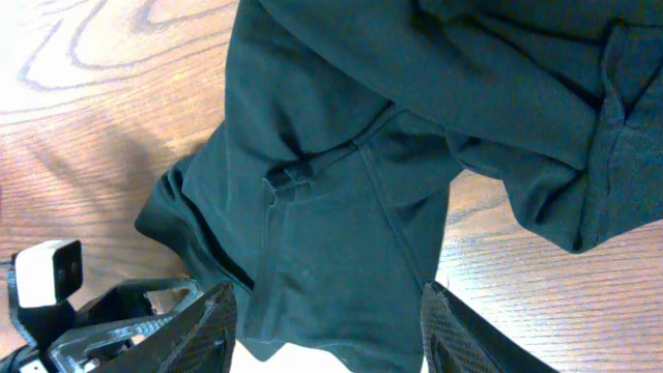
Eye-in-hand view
Operator: Looking at this frame, how far are the fingertips from the dark fabric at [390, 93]?
[a] 6.5 inches [b] 3.1 inches
Robot: [a]
